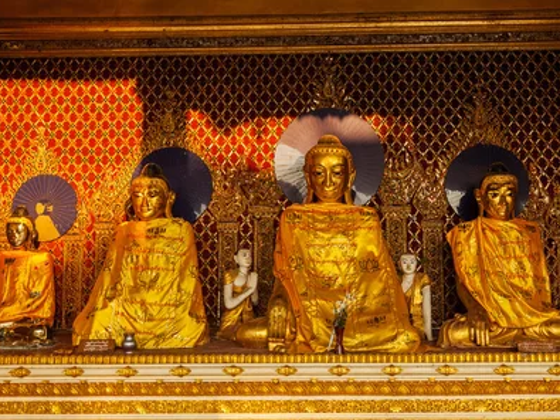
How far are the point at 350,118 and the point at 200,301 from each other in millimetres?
2523

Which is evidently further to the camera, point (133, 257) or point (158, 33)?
point (158, 33)

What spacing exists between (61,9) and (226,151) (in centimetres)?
230

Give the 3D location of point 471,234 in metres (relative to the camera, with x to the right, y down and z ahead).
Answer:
(1.70, 0.22, 5.43)

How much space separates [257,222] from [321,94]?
1.51 meters

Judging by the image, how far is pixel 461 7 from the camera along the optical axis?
637cm

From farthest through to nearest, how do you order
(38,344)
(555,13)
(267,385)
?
(555,13), (38,344), (267,385)

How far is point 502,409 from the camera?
411cm

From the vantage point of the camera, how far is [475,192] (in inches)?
225

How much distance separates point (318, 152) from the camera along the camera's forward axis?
5.48 meters

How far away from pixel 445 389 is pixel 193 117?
3926 millimetres

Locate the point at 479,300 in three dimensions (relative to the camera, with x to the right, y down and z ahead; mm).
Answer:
(1702, 767, 5183)

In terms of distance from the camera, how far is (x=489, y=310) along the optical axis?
5.11 metres

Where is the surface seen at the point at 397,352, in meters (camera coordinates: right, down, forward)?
(0.86, 1.04, 4.46)

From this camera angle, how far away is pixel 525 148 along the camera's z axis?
6.34 m

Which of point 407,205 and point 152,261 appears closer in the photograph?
point 152,261

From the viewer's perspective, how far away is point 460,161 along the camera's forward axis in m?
6.37

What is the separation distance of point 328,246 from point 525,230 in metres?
1.81

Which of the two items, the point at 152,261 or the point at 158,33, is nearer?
the point at 152,261

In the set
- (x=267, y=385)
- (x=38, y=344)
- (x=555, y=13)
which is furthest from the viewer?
(x=555, y=13)

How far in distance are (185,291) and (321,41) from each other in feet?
9.95

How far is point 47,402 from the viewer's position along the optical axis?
14.3 ft

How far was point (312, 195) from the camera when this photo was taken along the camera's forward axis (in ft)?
18.3
